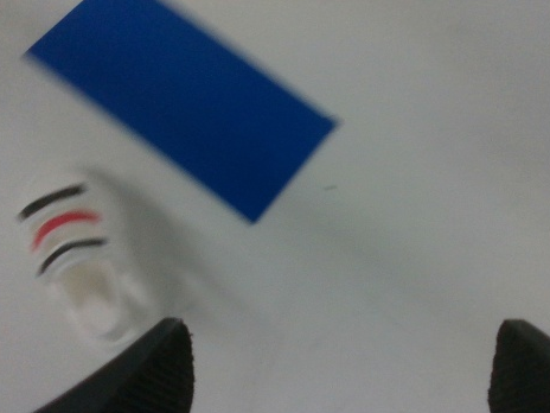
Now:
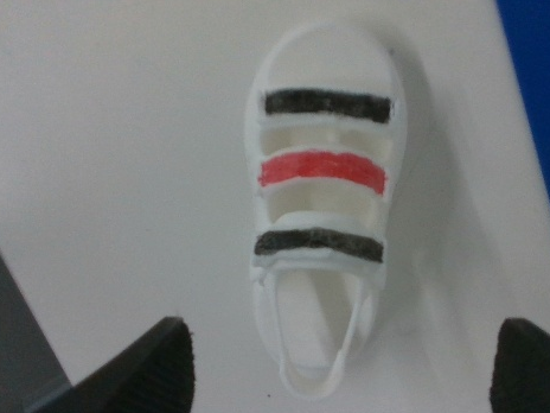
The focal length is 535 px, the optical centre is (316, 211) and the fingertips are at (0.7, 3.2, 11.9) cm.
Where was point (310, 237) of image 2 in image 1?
[58, 251]
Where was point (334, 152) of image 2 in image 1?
[61, 214]
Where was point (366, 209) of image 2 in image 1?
[89, 229]
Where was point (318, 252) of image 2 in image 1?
[64, 254]
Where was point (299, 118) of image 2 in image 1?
[41, 211]
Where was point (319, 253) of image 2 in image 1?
[64, 254]
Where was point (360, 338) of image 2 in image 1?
[139, 305]
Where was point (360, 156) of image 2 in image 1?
[76, 210]
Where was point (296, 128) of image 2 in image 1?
[41, 216]
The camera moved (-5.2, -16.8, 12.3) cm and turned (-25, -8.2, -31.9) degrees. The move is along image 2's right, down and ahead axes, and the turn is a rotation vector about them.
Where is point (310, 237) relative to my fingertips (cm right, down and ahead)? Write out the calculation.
Same point in image 1: (58, 251)
Lens distortion: small
Without the rotation = (58, 251) rotated by (25, 8.2, 31.9) degrees = (205, -111)
Disparity in y = -111 - 237 = -348 px
Pixels from centre = -111 - 211 = -322 px
Depth = (focal length * move down - pixels from centre * move ahead) / disparity = (535 * (-16.8) - (-322) * 12.3) / (-348) = (-8988 - (-3960.6)) / (-348) = -5027.4 / (-348) = 14.4 cm
Right of the camera = (x - centre x) * depth / focal length = (310 - 316) * 14.4 / 535 = -0.2 cm
Down from the camera = (y - centre y) * depth / focal length = (237 - 211) * 14.4 / 535 = 0.7 cm
Offset = (right, down, depth) - fingertips = (-0.2, 0.7, 14.4) - (0.7, 3.2, 11.9) = (-0.9, -2.5, 2.5) cm
Would closing now pinch that exact spot? no
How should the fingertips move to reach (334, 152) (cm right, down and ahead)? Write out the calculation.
Same point in image 1: (61, 214)
Lens distortion: small
Without the rotation = (61, 214) rotated by (25, 8.2, 31.9) degrees = (224, -151)
Disparity in y = -151 - 152 = -303 px
Pixels from centre = -151 - 211 = -362 px
Depth = (focal length * move down - pixels from centre * move ahead) / disparity = (535 * (-16.8) - (-362) * 12.3) / (-303) = (-8988 - (-4452.6)) / (-303) = -4535.4 / (-303) = 15.0 cm
Right of the camera = (x - centre x) * depth / focal length = (334 - 316) * 15.0 / 535 = 0.5 cm
Down from the camera = (y - centre y) * depth / focal length = (152 - 211) * 15.0 / 535 = -1.7 cm
Offset = (right, down, depth) - fingertips = (0.5, -1.7, 15.0) - (0.7, 3.2, 11.9) = (-0.2, -4.9, 3.1) cm
Would closing now pinch that exact spot? no
